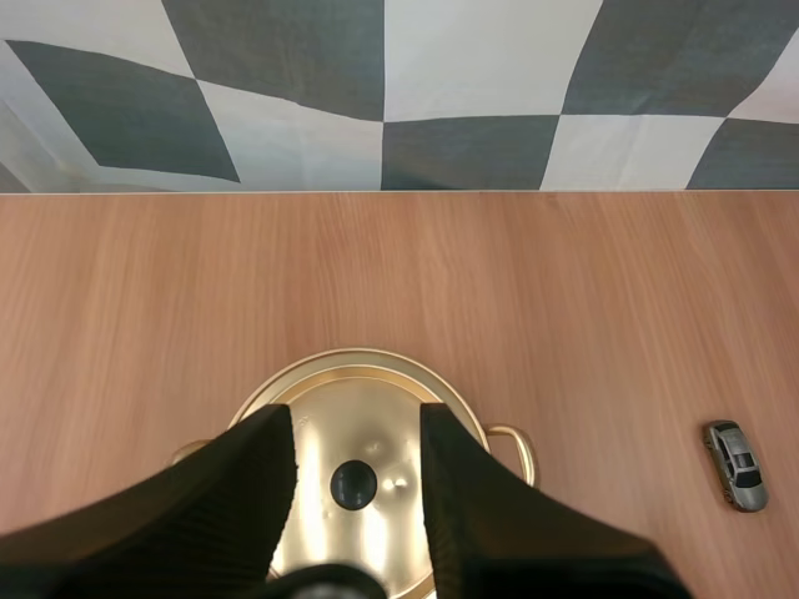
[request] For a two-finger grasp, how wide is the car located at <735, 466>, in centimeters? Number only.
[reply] 2.9
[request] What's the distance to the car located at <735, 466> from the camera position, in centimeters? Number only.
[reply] 36.7
